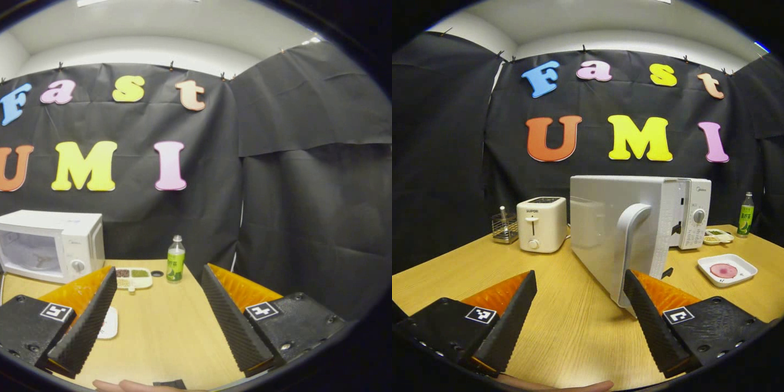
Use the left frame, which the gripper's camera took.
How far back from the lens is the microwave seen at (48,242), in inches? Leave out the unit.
21.9

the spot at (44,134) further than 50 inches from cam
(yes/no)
no

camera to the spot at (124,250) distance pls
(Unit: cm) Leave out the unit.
82.1

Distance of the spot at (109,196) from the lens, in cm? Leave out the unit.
79.8

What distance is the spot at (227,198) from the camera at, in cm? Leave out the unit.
100.3

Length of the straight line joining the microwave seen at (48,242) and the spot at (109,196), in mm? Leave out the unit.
413

